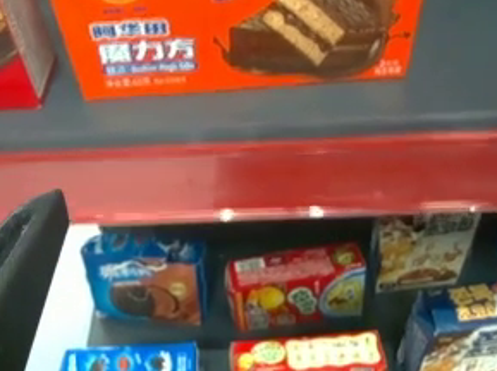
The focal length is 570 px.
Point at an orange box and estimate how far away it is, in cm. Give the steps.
Pixel: (253, 9)
Opposite edges: (57, 15), (417, 15)
Size in pixels = 417 - 57 = 360 px
Physical size ≈ 16.3 cm
Distance = focal length * physical size / size in pixels = 570 * 16.3 / 360 = 25.8 cm
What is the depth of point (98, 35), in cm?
26.0
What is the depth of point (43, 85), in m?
0.29
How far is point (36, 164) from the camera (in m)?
0.27
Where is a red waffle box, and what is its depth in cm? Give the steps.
Pixel: (296, 285)
Opposite edges: (229, 297), (365, 276)
Size in pixels = sqrt((365 - 229)^2 + (297 - 276)^2) = 138 px
Physical size ≈ 14.2 cm
Distance = focal length * physical size / size in pixels = 570 * 14.2 / 138 = 58.7 cm
